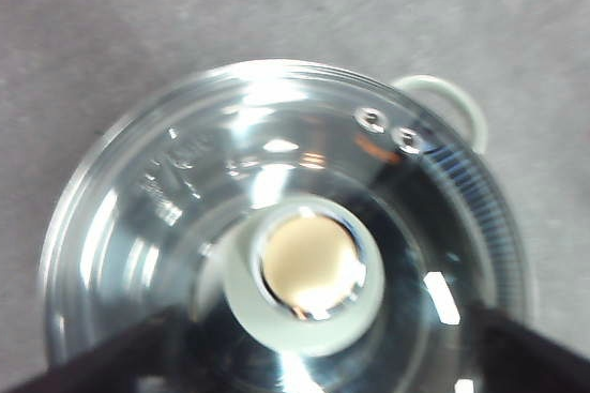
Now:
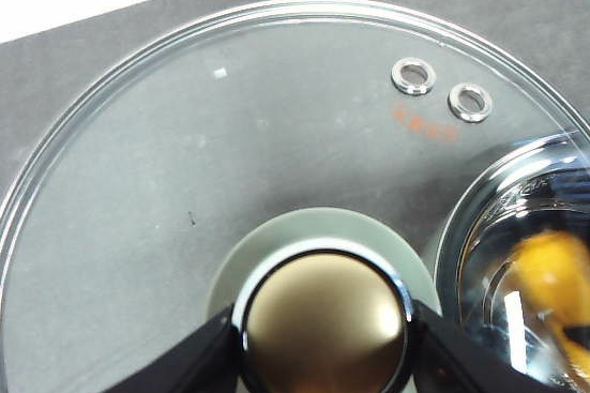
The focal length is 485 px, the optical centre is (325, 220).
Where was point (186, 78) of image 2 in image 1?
out of view
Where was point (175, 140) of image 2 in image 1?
out of view
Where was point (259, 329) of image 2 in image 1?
moved
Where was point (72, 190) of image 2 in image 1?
out of view
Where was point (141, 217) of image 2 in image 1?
out of view
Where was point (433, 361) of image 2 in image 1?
on the gripper
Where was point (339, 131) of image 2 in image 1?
out of view
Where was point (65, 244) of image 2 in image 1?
out of view
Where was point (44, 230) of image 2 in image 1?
out of view
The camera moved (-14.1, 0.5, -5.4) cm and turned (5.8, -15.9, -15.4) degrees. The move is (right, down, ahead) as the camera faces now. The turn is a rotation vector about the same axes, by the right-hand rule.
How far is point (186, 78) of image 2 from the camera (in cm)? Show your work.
Match in image 1: out of view, so can't triangulate
Depth ≈ 54.8 cm
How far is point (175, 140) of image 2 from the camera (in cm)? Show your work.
Match in image 1: out of view, so can't triangulate
Depth ≈ 52.1 cm
